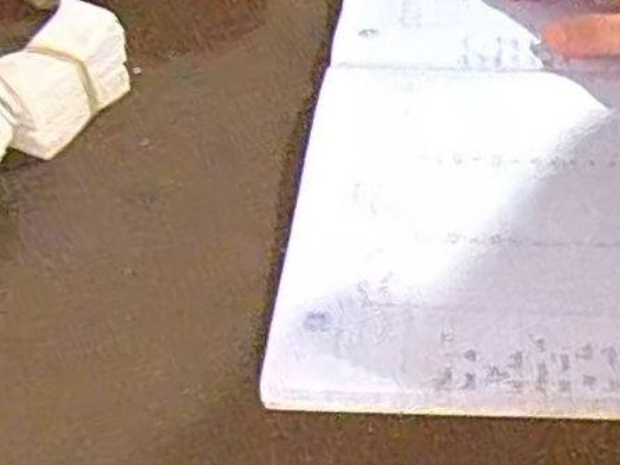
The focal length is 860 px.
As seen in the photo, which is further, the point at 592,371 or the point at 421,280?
the point at 421,280

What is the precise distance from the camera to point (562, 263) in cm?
31.5

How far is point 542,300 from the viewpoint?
307 mm

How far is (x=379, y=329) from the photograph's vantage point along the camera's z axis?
0.307 m

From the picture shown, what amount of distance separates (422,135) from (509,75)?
5.8cm

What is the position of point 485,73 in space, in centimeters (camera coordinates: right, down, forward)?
(8.1, -7.4, 38.8)

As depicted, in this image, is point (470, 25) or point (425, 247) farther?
point (470, 25)

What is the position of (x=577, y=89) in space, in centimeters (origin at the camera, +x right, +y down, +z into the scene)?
(12.0, -6.4, 37.0)

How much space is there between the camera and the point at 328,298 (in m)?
0.316

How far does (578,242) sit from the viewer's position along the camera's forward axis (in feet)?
1.049

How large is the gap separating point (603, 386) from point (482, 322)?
0.156 feet

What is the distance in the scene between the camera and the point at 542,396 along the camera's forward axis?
0.283 m

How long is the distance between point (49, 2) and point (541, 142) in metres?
0.280

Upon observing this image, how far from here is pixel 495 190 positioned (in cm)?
33.6

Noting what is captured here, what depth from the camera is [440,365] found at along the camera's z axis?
0.971 feet

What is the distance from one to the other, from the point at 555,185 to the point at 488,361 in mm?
85

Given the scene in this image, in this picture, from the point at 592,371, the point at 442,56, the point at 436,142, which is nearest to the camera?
the point at 592,371

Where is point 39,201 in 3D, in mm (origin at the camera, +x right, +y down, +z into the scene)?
(-111, -14, 382)

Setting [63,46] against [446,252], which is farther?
[63,46]

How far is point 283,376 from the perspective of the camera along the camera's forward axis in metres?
0.300

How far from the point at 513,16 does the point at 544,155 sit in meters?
0.095

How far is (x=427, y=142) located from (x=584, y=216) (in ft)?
0.243

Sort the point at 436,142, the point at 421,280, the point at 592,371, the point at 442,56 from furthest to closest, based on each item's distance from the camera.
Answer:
the point at 442,56, the point at 436,142, the point at 421,280, the point at 592,371
